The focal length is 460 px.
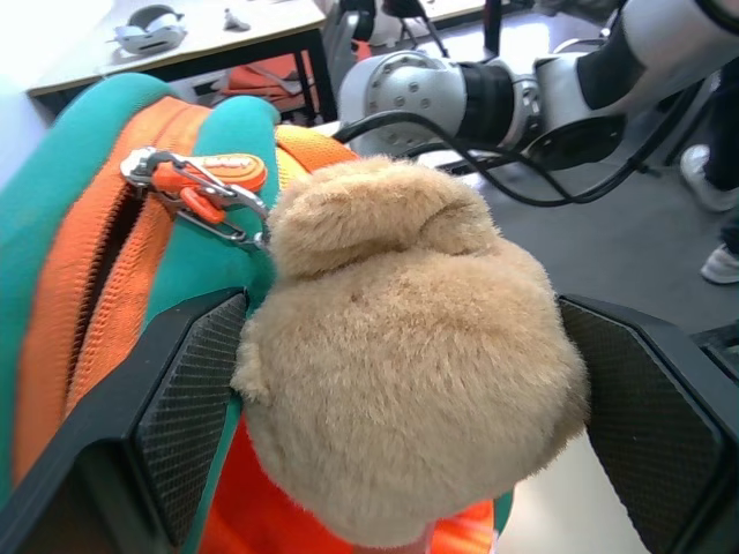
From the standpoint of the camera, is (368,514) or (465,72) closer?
(368,514)

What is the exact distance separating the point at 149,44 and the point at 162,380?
1.092 m

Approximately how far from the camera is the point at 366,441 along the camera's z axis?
78 mm

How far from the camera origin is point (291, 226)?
0.086 meters

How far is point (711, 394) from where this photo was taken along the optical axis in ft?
0.203

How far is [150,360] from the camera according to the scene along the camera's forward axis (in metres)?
0.066

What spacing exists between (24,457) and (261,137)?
0.091 meters

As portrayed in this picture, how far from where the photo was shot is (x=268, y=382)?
8.6 cm

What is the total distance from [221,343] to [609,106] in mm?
306

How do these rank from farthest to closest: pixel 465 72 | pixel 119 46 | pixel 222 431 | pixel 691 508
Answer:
pixel 119 46 → pixel 465 72 → pixel 222 431 → pixel 691 508

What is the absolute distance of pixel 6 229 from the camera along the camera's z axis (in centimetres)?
9.7

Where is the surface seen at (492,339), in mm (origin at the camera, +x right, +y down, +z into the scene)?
(21, 11, 79)

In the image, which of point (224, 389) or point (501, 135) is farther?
point (501, 135)

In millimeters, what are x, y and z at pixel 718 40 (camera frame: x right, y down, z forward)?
(192, -131, 247)

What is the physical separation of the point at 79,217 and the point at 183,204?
23mm

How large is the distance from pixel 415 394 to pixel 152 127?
106 mm

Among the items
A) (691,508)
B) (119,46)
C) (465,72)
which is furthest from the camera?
(119,46)

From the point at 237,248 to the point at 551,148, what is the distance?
11.50 inches

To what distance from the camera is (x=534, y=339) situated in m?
0.081

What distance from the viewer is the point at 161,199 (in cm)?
10.4

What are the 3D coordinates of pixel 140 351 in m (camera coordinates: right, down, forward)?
(-0.034, 0.011, 0.068)

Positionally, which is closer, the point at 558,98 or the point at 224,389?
the point at 224,389

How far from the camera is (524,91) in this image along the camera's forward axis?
0.306 metres
